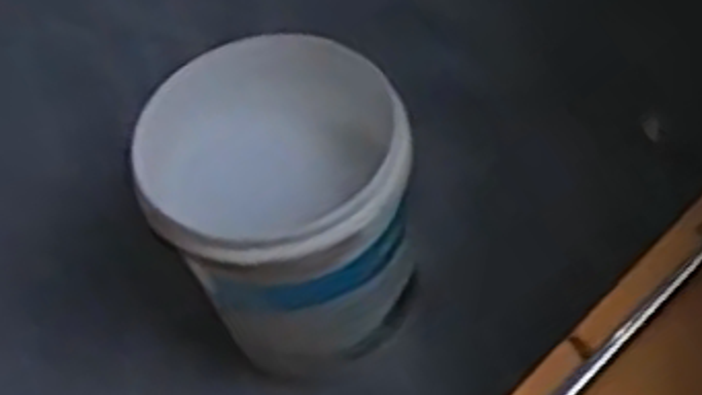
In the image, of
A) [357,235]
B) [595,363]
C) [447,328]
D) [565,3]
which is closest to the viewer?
[595,363]

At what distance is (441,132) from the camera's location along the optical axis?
1751 millimetres

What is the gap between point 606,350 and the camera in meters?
1.047

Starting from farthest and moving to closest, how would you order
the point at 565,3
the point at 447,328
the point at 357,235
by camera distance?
the point at 565,3 → the point at 447,328 → the point at 357,235

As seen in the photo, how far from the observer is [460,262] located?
5.393ft

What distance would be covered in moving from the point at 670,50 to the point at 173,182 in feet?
2.676

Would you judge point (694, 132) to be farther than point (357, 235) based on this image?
Yes

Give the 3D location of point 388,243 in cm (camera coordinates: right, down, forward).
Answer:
(4.5, 5.6, 141.0)

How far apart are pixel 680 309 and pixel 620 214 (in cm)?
59.5

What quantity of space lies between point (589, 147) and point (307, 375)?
536mm

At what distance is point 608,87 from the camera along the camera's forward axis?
1729 millimetres

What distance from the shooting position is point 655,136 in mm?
1679

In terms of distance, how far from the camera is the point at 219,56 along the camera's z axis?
1409 millimetres

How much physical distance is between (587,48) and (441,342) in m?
0.520

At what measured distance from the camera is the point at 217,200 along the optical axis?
1.277m

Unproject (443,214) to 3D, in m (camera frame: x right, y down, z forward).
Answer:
(0.134, 0.025, 1.692)

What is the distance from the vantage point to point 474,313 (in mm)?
1608

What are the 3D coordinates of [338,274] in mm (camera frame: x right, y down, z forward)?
(-13, 90, 1371)

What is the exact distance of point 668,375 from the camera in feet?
3.418

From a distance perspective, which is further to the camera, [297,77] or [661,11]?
[661,11]

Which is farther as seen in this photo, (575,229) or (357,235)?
(575,229)

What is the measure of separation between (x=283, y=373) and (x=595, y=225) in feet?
1.588

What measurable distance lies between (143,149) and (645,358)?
23.31 inches
